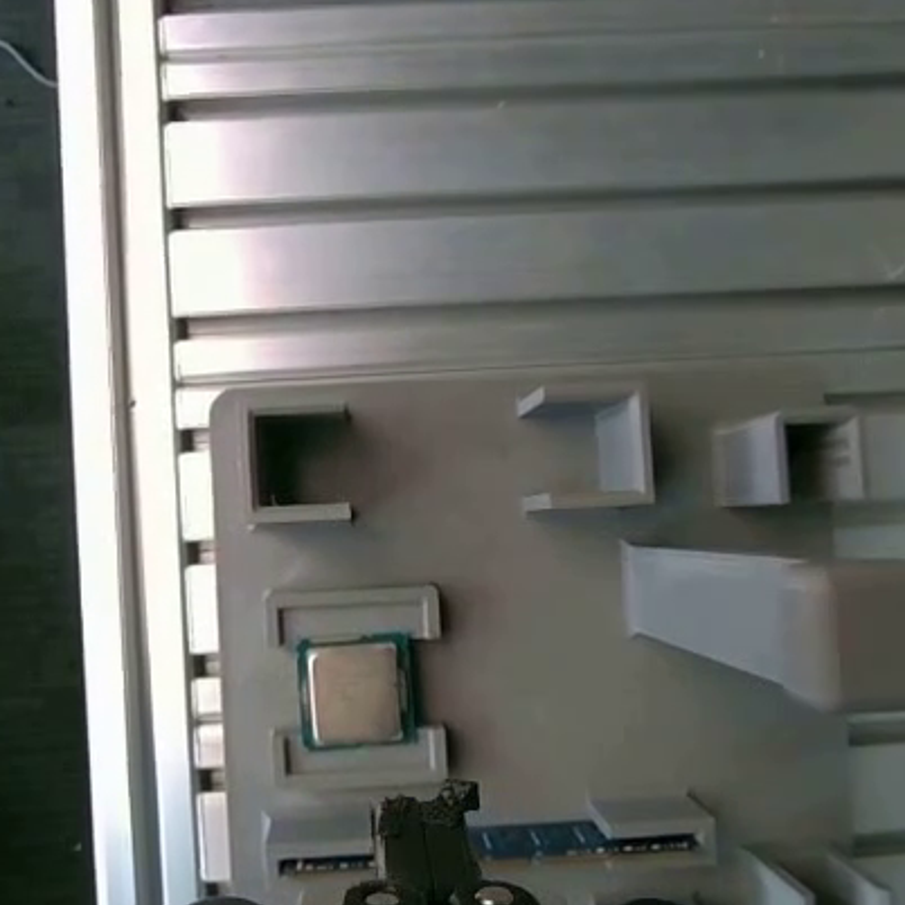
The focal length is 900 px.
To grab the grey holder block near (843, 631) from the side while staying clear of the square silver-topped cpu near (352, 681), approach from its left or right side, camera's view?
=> right
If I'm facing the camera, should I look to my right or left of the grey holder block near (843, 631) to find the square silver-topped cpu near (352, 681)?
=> right
